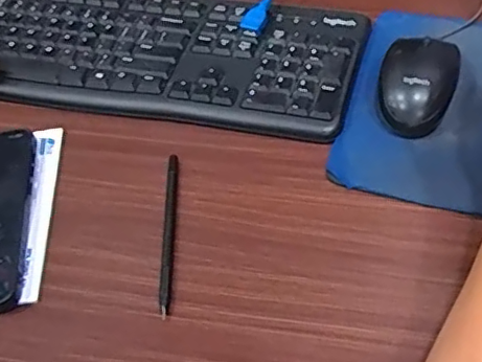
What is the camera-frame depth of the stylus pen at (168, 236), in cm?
43.3
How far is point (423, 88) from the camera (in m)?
0.457
